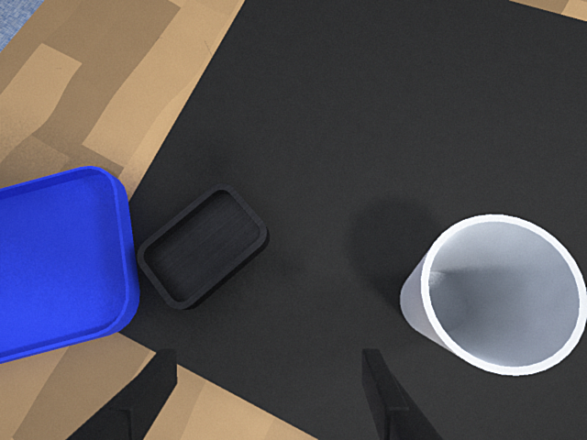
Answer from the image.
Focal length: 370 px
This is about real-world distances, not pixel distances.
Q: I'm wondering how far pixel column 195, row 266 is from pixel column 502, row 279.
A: about 196 millimetres
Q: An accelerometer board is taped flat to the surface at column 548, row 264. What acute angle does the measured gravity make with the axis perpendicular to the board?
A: about 84 deg
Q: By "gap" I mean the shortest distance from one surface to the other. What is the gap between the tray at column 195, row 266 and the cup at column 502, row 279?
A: about 97 millimetres
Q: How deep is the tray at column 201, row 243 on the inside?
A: about 10 millimetres
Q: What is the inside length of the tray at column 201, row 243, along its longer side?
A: about 76 millimetres
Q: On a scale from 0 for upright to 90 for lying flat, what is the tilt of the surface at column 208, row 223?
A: about 90 deg
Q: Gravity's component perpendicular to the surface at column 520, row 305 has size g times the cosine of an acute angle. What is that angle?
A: about 84 deg
